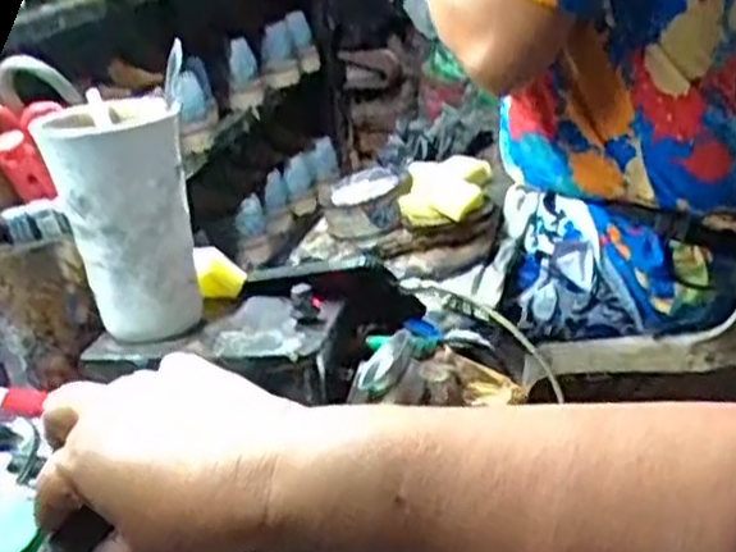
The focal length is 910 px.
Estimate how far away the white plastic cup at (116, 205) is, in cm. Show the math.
Opposite edges: (110, 100), (143, 342)
True span ≈ 15.3 cm
Span in the image = √((143 − 110)² + (342 − 100)²) = 244 px
Distance from the camera = focal length × true span / span in the image = 910 × 15.3 / 244 = 57.1 cm
